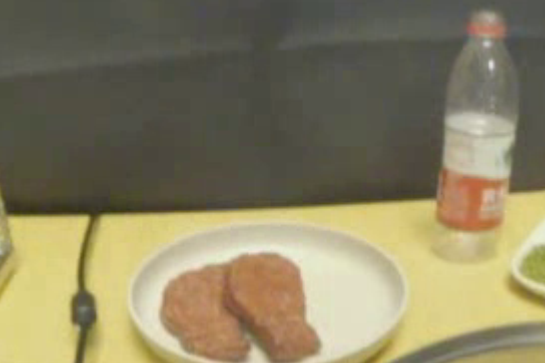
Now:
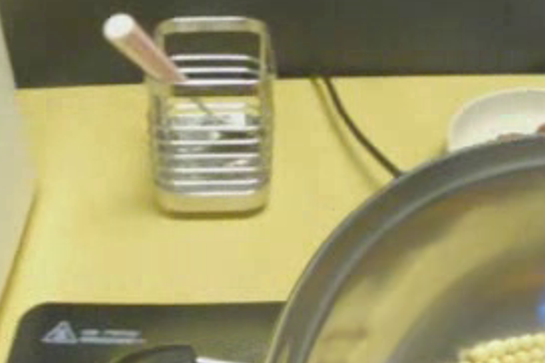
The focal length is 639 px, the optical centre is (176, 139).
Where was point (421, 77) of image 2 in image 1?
[183, 213]
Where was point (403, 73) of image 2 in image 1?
[168, 209]
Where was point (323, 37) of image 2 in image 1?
[95, 178]
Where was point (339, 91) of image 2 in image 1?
[101, 225]
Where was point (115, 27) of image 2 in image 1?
out of view
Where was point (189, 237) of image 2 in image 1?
out of view
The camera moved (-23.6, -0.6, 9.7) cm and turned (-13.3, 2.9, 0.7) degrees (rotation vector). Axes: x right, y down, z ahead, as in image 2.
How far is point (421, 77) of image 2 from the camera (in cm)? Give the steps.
In image 1: (183, 213)
Lens distortion: too large to triangulate
Depth by eye ≈ 54.6 cm
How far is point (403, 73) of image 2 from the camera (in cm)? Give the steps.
In image 1: (168, 209)
Lens distortion: too large to triangulate
Depth by eye ≈ 56.2 cm
